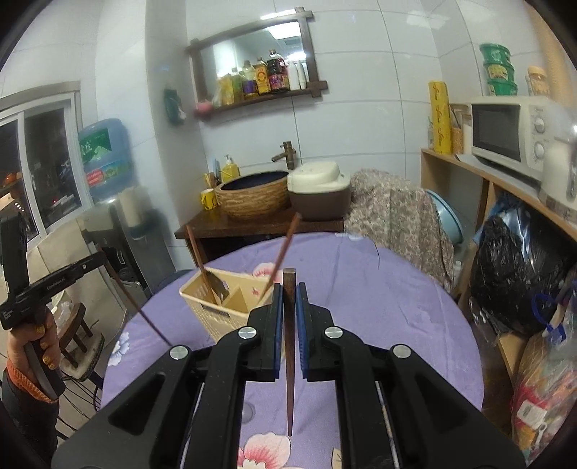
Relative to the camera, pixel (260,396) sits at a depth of 28.0 centimeters.
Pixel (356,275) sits 49.9 centimeters from the camera.
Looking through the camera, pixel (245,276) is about 32.5 centimeters away.
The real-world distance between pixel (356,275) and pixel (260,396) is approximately 33.8 centimeters.
